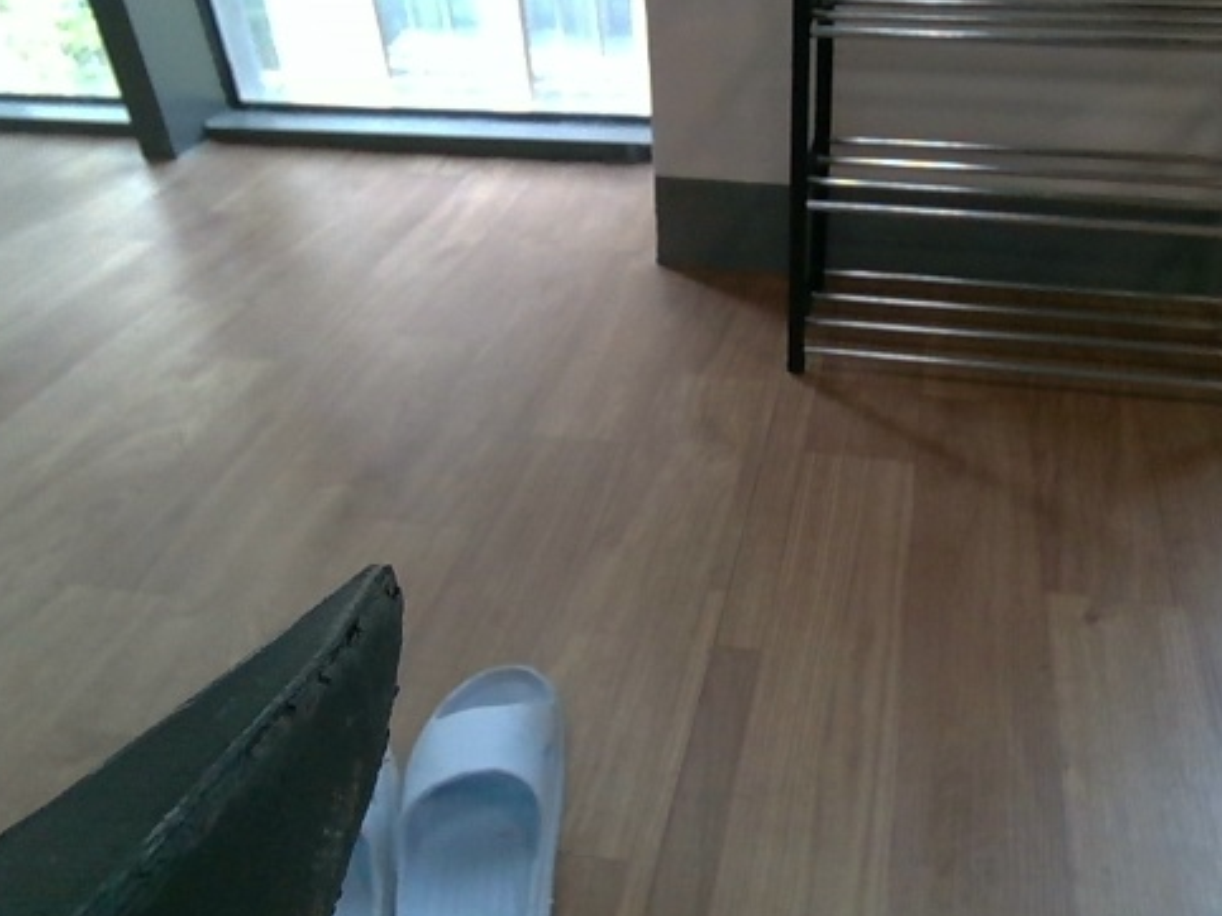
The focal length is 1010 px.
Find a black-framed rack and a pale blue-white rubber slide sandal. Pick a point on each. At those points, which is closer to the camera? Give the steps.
Black-framed rack: pixel (884, 312), depth ≈ 116.7 cm
Pale blue-white rubber slide sandal: pixel (479, 816), depth ≈ 60.0 cm
Comparison: 60.0 < 116.7
Closer: pale blue-white rubber slide sandal
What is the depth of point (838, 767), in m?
0.665
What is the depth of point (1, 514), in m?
0.877
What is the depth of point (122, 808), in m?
0.066
